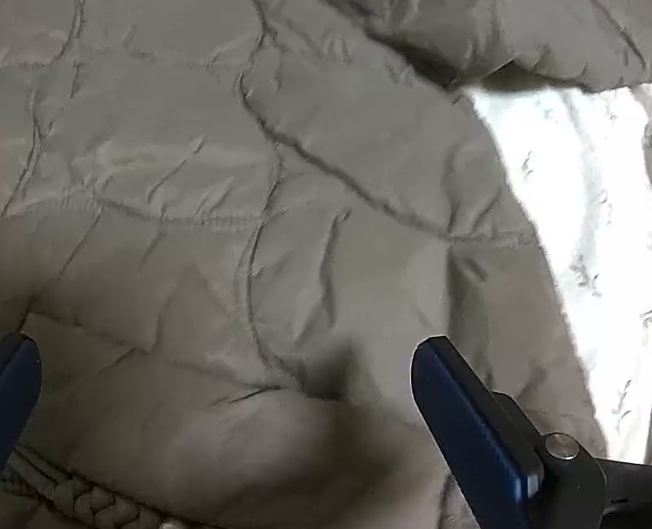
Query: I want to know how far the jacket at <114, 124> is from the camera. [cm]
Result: approx. 17.8 cm
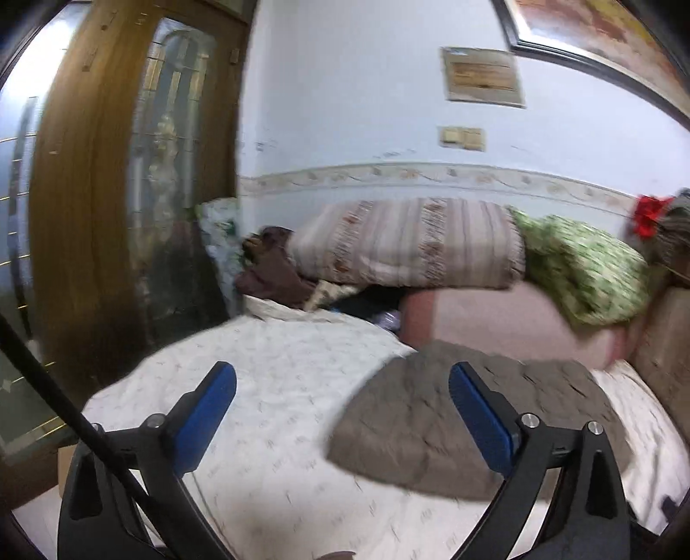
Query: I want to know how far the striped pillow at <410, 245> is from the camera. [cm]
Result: approx. 74.9 cm
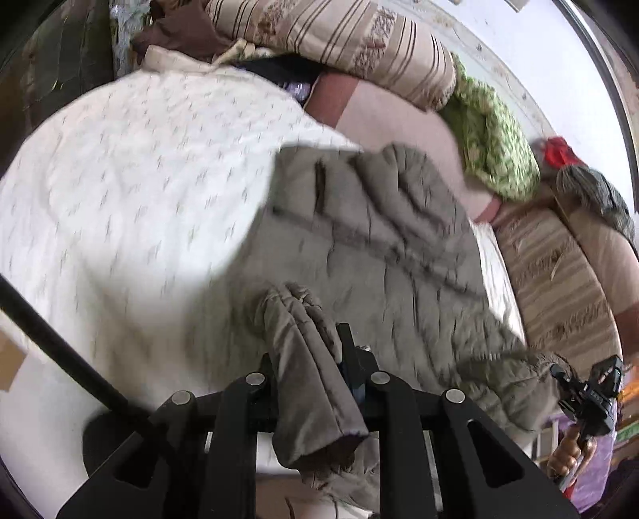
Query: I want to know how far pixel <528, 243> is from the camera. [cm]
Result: approx. 67.4 cm
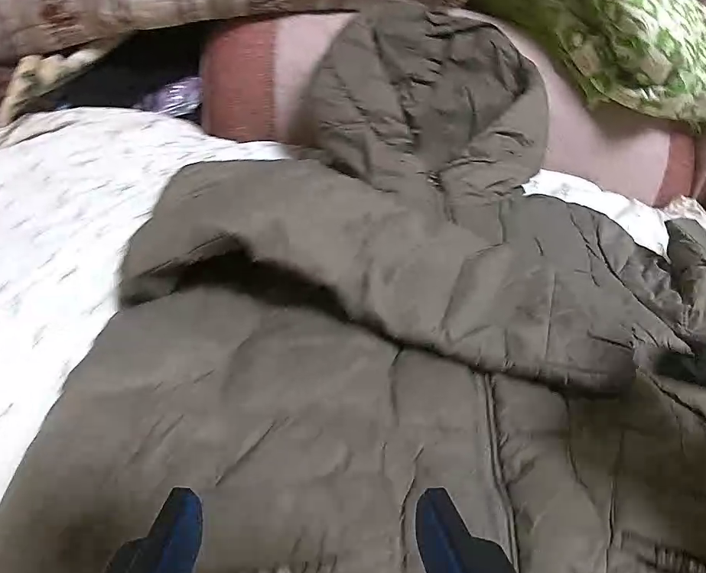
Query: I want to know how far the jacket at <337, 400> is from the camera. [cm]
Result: approx. 25.2 cm
